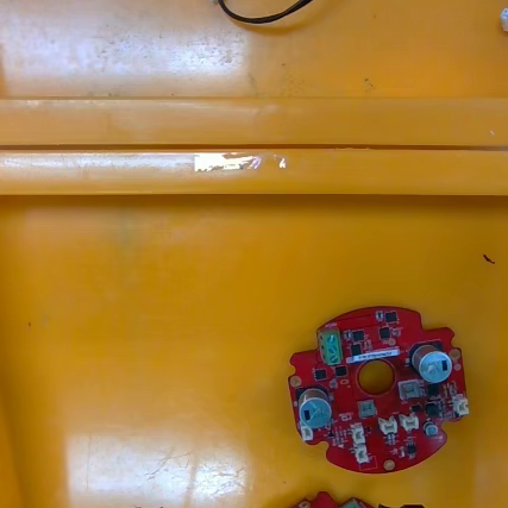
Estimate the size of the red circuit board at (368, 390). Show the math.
Real size ≈ 9.2 cm
Edges: (292, 402), (464, 377)
Apparent size = sqrt((464 - 292)^2 + (402 - 377)^2) = 174 px
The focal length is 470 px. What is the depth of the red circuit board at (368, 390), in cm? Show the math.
Depth = focal length * real size / apparent size = 470 * 9.2 / 174 = 24.9 cm
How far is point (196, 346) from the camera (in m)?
0.25
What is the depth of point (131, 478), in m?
0.27
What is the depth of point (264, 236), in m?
0.23
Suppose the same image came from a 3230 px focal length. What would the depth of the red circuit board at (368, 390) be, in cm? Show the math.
Depth = focal length * real size / apparent size = 3230 * 9.2 / 174 = 170.8 cm
